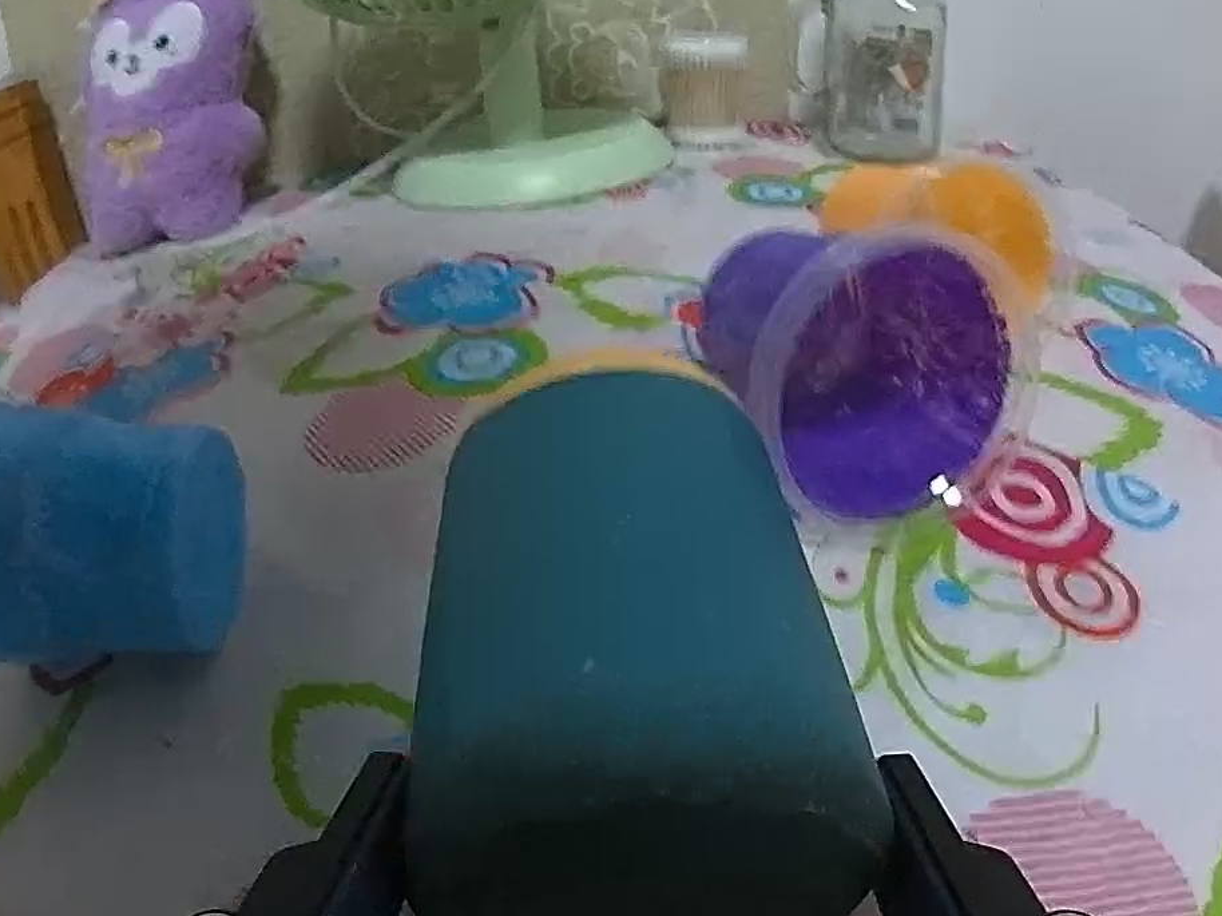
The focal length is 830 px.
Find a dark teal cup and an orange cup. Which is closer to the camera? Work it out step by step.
Dark teal cup: at (637, 658), depth ≈ 9.6 cm
Orange cup: at (956, 206), depth ≈ 24.1 cm
Comparison: 9.6 < 24.1
Closer: dark teal cup
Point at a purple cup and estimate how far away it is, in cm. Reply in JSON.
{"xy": [877, 380], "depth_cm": 21.9}
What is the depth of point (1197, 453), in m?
0.223
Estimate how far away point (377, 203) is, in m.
0.449
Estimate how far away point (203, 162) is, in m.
0.423
